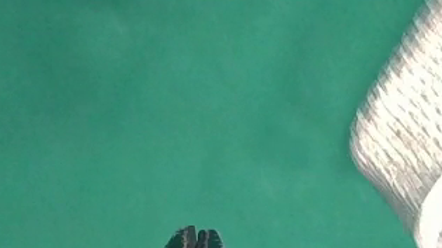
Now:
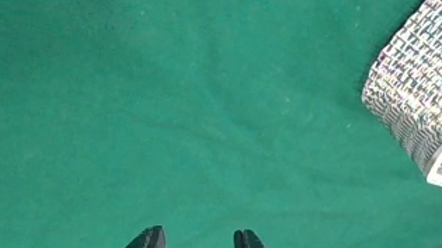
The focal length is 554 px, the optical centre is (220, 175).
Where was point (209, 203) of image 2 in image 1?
out of view
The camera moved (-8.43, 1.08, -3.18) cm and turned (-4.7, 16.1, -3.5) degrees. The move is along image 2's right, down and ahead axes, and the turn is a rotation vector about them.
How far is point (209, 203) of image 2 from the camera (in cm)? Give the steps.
Same point in image 1: out of view, so can't triangulate
Estimated depth ≈ 34.0 cm
